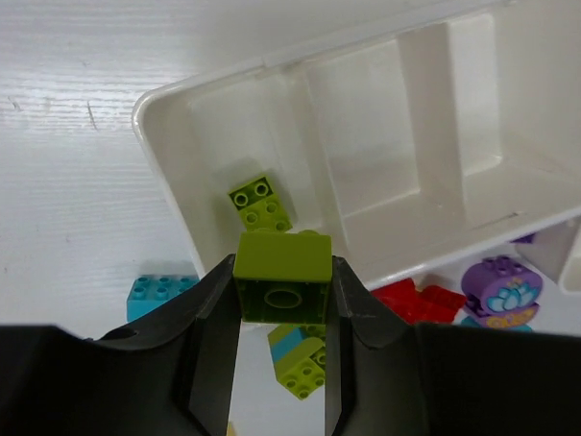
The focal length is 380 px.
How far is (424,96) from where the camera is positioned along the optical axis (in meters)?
0.261

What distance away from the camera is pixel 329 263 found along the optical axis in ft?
0.408

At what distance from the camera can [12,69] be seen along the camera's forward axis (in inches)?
9.38

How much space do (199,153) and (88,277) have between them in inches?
5.20

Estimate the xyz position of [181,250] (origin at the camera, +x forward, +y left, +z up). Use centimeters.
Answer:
(29.8, 8.7, -2.5)

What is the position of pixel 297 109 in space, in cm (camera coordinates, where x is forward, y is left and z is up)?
(27.4, -0.5, 7.8)

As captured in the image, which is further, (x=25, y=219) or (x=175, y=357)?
(x=25, y=219)

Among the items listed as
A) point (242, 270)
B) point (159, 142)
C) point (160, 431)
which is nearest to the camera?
point (160, 431)

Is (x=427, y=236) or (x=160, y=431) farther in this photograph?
(x=427, y=236)

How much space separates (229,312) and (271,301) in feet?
0.056

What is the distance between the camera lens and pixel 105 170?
268mm

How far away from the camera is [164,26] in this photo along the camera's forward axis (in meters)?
0.245

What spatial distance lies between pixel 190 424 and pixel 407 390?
5.7 centimetres

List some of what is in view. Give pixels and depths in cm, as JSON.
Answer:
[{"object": "wide tray", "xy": [178, 181], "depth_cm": 20.8}, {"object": "lime brick", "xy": [281, 256], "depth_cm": 12.5}]

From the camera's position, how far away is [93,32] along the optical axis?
239mm

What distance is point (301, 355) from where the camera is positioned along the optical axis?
0.947 feet

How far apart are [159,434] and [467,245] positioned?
0.216m

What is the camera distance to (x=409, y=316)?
0.323 m
